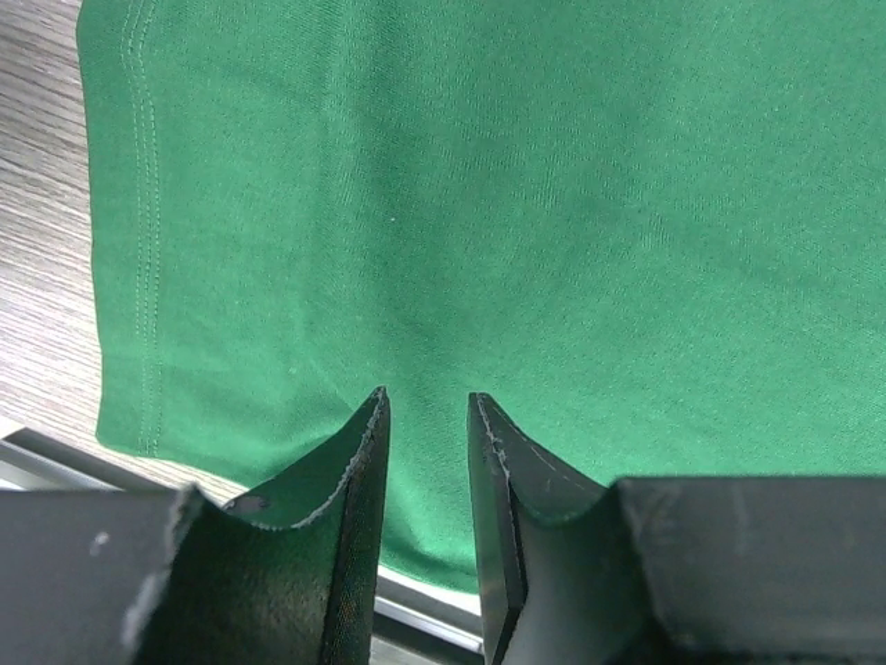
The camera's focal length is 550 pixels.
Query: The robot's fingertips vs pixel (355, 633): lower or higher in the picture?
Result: higher
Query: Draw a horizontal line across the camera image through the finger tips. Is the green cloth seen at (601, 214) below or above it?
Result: above
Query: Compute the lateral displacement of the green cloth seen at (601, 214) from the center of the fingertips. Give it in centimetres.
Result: 4.8 centimetres right
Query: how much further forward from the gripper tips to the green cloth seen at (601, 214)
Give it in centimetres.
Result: 4.3 centimetres
